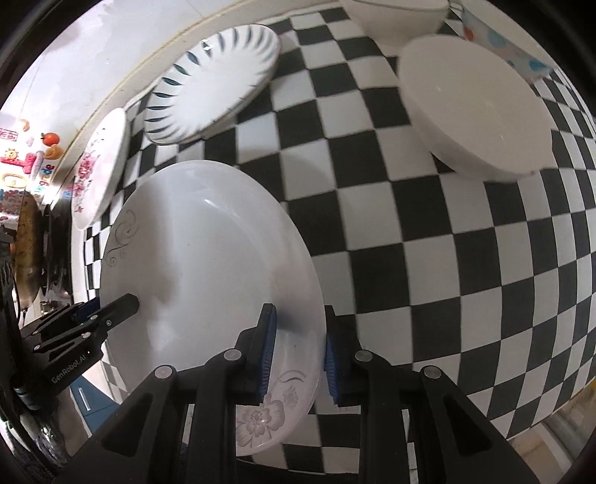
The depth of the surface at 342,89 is 16.1 centimetres.
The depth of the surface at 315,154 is 16.8 centimetres.
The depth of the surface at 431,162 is 14.2 centimetres.
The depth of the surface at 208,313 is 14.9 centimetres.
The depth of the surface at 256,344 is 8.3 centimetres.
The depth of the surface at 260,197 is 10.8 centimetres.
